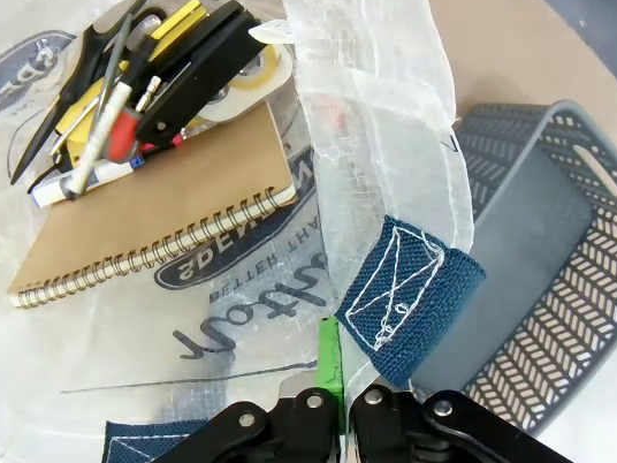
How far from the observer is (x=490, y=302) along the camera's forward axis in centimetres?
37.4

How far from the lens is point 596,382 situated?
1.394 ft

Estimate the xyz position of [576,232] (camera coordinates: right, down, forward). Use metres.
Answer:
(0.266, -0.003, 0.360)

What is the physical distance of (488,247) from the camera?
0.36 m

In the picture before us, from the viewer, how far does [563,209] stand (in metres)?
0.35

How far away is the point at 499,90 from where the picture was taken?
0.34 metres

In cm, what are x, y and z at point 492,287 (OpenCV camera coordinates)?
(17.4, 5.1, 37.0)

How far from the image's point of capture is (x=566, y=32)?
327 mm

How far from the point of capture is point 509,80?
13.47 inches

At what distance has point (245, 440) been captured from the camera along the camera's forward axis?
0.09 metres

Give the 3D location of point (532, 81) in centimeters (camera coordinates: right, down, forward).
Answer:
(21.1, -14.4, 34.2)

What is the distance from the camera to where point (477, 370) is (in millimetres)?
393
